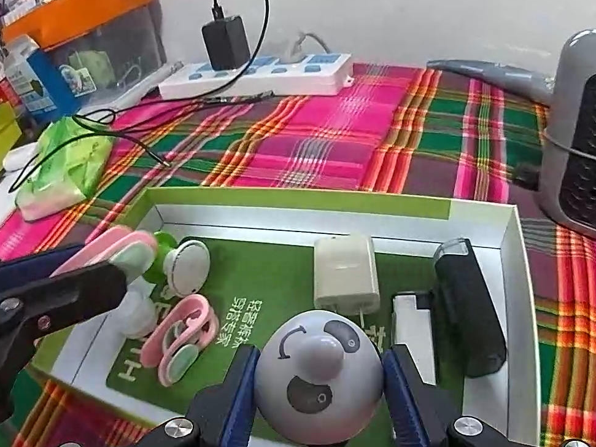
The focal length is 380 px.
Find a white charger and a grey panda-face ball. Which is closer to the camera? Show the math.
White charger: at (345, 271), depth: about 18.9 cm
Grey panda-face ball: at (317, 382), depth: about 10.2 cm
Depths: 10.2 < 18.9
Answer: grey panda-face ball
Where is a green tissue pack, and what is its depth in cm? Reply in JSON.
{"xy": [66, 168], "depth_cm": 29.7}
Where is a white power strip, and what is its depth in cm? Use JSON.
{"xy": [259, 72], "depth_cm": 39.8}
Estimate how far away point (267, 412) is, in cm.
10.3
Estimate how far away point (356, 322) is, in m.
0.191
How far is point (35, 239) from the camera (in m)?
0.292
